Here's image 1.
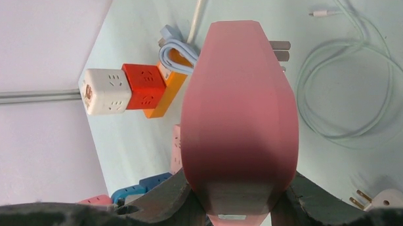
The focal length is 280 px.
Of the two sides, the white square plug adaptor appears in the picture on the left.
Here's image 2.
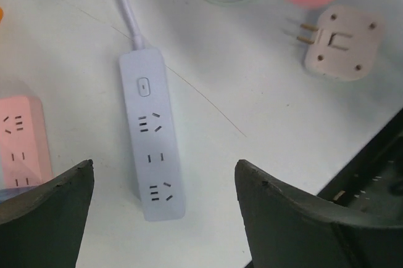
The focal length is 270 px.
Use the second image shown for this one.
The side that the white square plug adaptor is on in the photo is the right.
